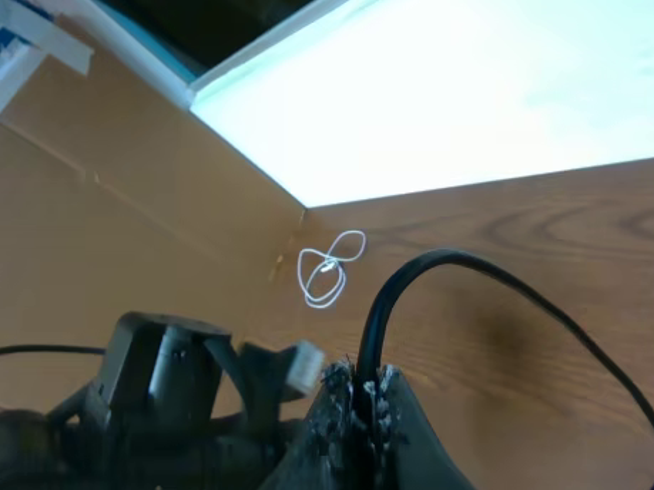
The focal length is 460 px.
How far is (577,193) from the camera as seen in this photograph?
2.058 ft

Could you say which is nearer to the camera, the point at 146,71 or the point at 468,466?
the point at 468,466

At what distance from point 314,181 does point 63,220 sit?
0.475 meters

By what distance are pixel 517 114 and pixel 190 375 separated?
54.1cm

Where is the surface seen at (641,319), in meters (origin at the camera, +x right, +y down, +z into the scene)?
(0.344, 0.082, 0.482)

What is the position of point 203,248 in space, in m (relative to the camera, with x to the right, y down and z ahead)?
(-0.252, 0.007, 0.964)

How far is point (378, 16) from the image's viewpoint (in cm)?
58.0

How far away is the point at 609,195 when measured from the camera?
591 millimetres

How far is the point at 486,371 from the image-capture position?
1.901 ft

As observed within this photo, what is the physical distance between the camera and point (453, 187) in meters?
0.813

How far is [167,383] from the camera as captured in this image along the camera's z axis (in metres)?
0.278

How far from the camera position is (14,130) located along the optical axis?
0.764 metres

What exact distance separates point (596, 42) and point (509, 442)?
455 mm

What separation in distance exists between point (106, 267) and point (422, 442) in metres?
0.881

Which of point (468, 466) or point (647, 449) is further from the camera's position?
point (468, 466)

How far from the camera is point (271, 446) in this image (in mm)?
322

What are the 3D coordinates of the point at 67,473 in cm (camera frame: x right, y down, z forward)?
(-12.9, 11.4, 23.8)

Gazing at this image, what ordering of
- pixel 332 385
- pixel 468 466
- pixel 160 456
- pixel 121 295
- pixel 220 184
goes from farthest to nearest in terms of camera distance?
1. pixel 220 184
2. pixel 121 295
3. pixel 468 466
4. pixel 160 456
5. pixel 332 385

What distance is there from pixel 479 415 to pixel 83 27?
89.3 cm

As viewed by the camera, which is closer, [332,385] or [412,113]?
[332,385]

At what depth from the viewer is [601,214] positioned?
1.915 ft

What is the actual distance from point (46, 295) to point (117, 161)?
260 millimetres

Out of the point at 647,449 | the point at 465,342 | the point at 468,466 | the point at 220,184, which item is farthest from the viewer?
the point at 220,184
